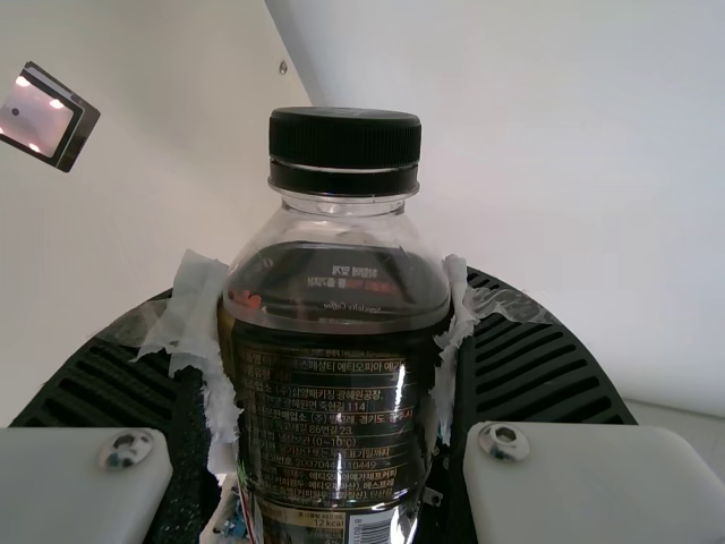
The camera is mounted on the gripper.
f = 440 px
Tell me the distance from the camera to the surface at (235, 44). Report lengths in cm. 42.6 centimetres
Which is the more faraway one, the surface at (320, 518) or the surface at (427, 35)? The surface at (427, 35)
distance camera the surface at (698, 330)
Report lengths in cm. 82.4 centimetres
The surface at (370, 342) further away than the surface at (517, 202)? No
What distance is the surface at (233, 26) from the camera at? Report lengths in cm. 41.4 centimetres
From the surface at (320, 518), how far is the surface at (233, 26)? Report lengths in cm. 43.6 centimetres
